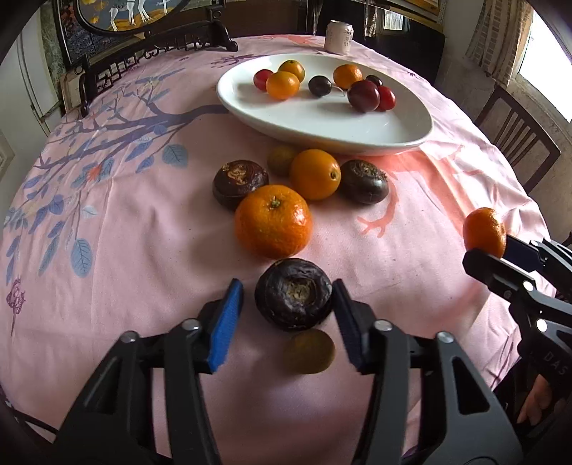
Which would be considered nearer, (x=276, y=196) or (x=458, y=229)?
(x=276, y=196)

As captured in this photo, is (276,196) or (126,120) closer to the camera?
(276,196)

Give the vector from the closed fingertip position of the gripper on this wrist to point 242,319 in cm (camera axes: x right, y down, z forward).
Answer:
(-2.4, 1.7, -1.7)

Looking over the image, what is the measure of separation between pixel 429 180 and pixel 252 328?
20.3 cm

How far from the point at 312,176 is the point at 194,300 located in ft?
0.347

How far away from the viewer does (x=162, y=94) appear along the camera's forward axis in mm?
252

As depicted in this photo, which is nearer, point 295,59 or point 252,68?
point 252,68

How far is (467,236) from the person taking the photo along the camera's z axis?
4.01 inches

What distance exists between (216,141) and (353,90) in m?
0.159

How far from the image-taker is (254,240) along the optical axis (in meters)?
0.115

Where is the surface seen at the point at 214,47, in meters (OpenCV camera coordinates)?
(-0.187, -0.469, 0.410)

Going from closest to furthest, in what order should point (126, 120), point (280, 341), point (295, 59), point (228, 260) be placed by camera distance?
point (280, 341), point (228, 260), point (126, 120), point (295, 59)

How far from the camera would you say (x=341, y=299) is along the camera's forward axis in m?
0.096

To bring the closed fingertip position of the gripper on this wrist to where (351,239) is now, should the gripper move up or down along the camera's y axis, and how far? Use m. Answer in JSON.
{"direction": "up", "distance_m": 0.026}

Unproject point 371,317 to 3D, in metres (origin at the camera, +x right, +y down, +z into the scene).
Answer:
(0.035, 0.037, 0.080)

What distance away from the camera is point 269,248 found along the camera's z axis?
0.116m

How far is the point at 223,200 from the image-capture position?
0.141 metres

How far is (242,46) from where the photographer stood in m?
0.408

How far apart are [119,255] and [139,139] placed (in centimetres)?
14.5

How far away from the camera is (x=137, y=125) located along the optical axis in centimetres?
21.3

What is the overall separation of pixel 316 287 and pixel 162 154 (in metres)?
0.183

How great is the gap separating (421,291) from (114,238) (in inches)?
9.05

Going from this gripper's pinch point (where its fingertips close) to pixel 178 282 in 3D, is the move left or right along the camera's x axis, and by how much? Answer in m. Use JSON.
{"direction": "left", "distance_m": 0.066}

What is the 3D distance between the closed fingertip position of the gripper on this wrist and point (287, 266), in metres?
0.025

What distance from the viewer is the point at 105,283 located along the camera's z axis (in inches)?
4.51

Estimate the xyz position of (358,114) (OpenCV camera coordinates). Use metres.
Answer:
(0.083, -0.129, 0.220)

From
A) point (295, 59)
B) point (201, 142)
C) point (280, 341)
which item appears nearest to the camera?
point (280, 341)
